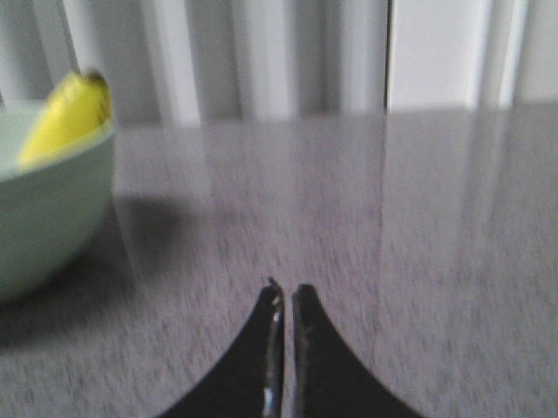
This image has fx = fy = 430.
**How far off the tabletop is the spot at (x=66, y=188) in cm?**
7.8

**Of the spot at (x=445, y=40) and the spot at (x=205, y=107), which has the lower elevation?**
spot at (x=205, y=107)

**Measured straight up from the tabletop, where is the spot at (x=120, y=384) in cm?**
0.0

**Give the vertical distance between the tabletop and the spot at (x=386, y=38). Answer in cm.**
10.0

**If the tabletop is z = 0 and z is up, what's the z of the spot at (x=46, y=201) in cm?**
7.5

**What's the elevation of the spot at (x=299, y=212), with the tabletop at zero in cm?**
0.0

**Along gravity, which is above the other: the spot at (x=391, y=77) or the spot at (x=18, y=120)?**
spot at (x=18, y=120)

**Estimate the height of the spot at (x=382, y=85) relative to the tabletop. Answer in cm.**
3.5

